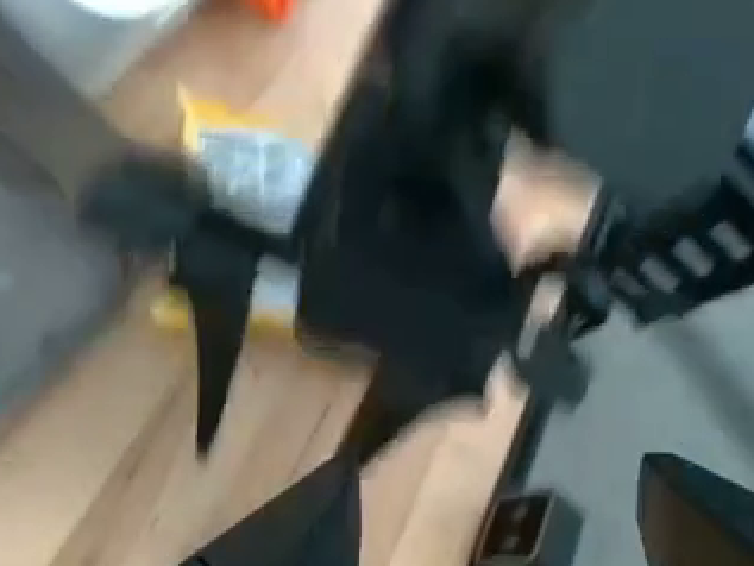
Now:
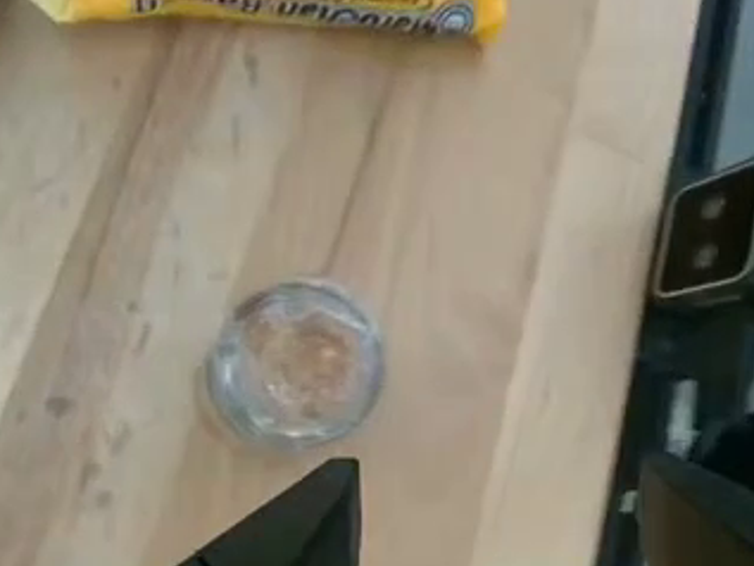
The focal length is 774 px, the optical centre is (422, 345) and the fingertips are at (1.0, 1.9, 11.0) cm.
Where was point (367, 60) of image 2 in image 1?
[326, 374]
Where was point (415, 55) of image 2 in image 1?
[356, 377]
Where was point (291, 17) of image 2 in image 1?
[287, 345]
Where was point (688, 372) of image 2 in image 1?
out of view
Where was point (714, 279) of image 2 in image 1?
[513, 557]
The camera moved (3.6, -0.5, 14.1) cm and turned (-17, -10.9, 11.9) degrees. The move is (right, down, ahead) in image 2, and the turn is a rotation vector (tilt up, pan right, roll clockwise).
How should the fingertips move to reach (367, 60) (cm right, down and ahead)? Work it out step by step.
Match in image 1: (326, 374)
Lens distortion: small
Without the rotation = (326, 374) rotated by (17, 10.9, -11.9) degrees = (457, 146)
Disparity in x = 457 - 367 = 90 px
Pixels from centre = 457 - 422 = 35 px
Depth = (focal length * move right - pixels from centre * move ahead) / disparity = (774 * 3.6 - 35 * 14.1) / 90 = (2786.4 - 493.5) / 90 = 2292.9 / 90 = 25.5 cm
Right of the camera = (x - centre x) * depth / focal length = (367 - 422) * 25.5 / 774 = -1.8 cm
Down from the camera = (y - centre y) * depth / focal length = (60 - 345) * 25.5 / 774 = -9.4 cm
From the fingertips = (right, down, depth) - fingertips = (-1.8, -9.4, 25.5) - (1.0, 1.9, 11.0) = (-2.8, -11.3, 14.5) cm
Is that point where the fingertips would close? no
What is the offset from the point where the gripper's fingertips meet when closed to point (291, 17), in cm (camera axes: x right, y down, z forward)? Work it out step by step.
Match in image 1: (287, 345)
Lens distortion: small
Without the rotation = (287, 345) rotated by (17, 10.9, -11.9) degrees = (412, 125)
Disparity in x = 412 - 291 = 121 px
Pixels from centre = 412 - 422 = -10 px
Depth = (focal length * move right - pixels from centre * move ahead) / disparity = (774 * 3.6 - (-10) * 14.1) / 121 = (2786.4 - (-141)) / 121 = 2927.4 / 121 = 24.2 cm
Right of the camera = (x - centre x) * depth / focal length = (291 - 422) * 24.2 / 774 = -4.1 cm
Down from the camera = (y - centre y) * depth / focal length = (17 - 345) * 24.2 / 774 = -10.3 cm
From the fingertips = (right, down, depth) - fingertips = (-4.1, -10.3, 24.2) - (1.0, 1.9, 11.0) = (-5.1, -12.2, 13.2) cm
Is that point where the fingertips would close? no
